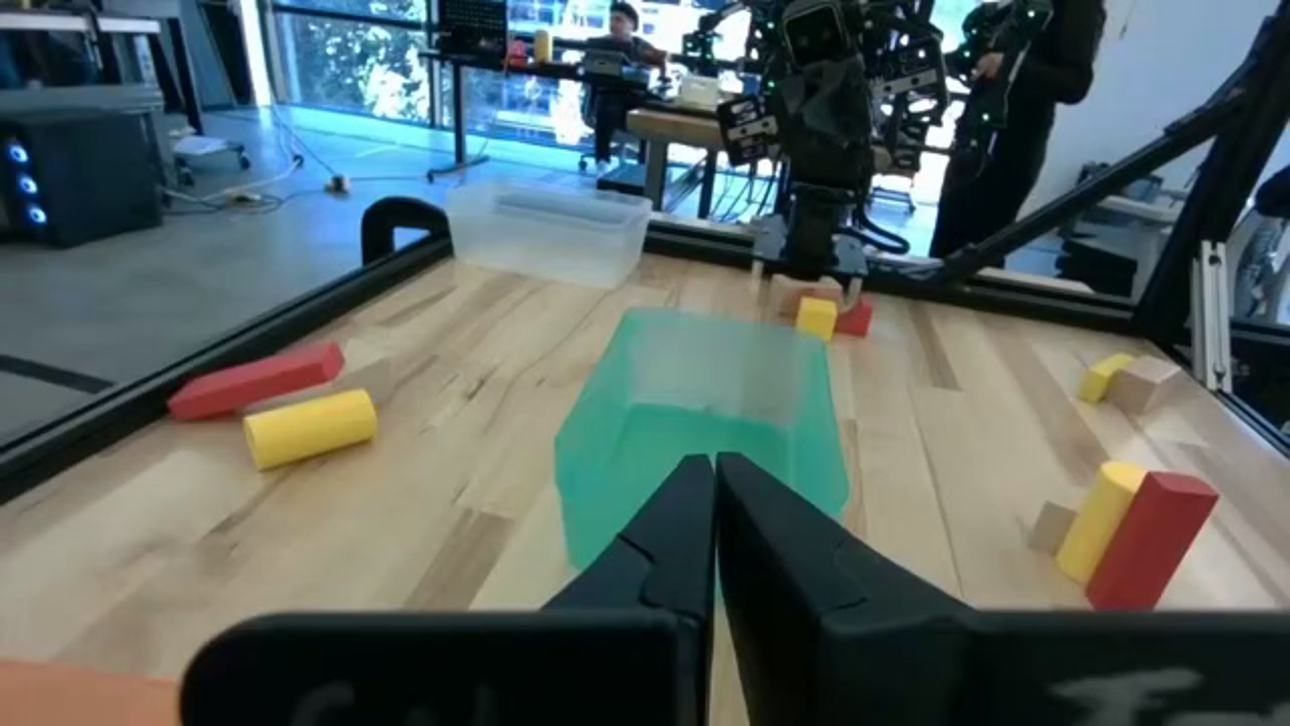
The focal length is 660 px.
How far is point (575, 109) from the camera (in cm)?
456.2
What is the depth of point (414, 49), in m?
4.619
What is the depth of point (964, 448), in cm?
44.2
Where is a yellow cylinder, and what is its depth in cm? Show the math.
Pixel: (297, 432)
Opposite edges: (305, 401), (317, 452)
Apparent span = √((317 - 305)² + (452 - 401)²) = 52 px
Physical span ≈ 2.8 cm
Distance = focal length × physical span / apparent span = 660 × 2.8 / 52 = 35.5 cm
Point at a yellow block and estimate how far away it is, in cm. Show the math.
Pixel: (1109, 501)
Opposite edges: (1068, 574), (1127, 464)
Apparent span = √((1127 - 1068)² + (574 - 464)²) = 125 px
Physical span ≈ 6.4 cm
Distance = focal length × physical span / apparent span = 660 × 6.4 / 125 = 33.8 cm
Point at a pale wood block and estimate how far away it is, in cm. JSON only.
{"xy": [1149, 380], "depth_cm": 51.1}
